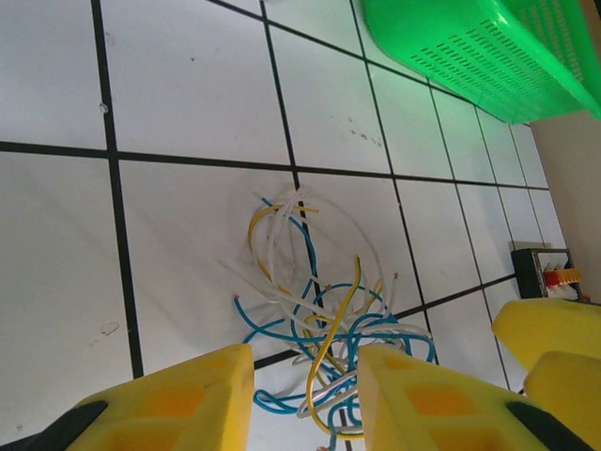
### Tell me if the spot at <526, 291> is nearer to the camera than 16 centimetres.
No

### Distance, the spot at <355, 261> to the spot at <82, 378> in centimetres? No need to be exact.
15

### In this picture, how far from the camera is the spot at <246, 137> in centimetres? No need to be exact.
20

